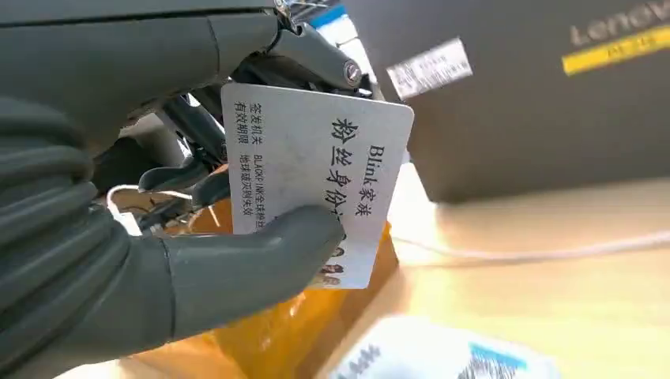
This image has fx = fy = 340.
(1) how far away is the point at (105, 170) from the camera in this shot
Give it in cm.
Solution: Approximately 72.9 cm.
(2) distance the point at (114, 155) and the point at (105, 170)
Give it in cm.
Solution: ~3.6 cm
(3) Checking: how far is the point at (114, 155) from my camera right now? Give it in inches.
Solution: Looks like 29.1 in.
